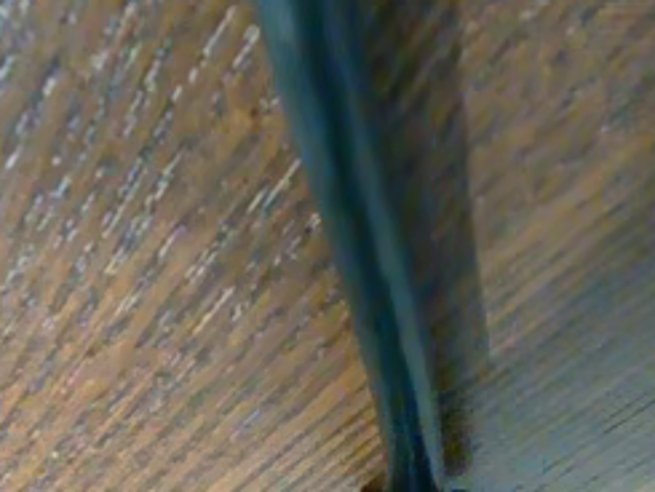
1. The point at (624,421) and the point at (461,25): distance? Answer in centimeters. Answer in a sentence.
The point at (624,421) and the point at (461,25) are 5.3 centimeters apart.
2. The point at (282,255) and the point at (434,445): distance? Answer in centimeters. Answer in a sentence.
The point at (282,255) and the point at (434,445) are 3.1 centimeters apart.
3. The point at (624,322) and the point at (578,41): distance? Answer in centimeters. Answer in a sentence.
The point at (624,322) and the point at (578,41) are 3.2 centimeters apart.
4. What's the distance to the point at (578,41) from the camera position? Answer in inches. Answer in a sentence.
The point at (578,41) lies at roughly 2.0 inches from the camera.
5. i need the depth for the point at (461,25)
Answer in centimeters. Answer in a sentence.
In this image, the depth of the point at (461,25) is roughly 5.0 centimeters.
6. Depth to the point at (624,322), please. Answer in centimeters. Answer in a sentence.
The point at (624,322) has a depth from the camera of 7.3 centimeters.
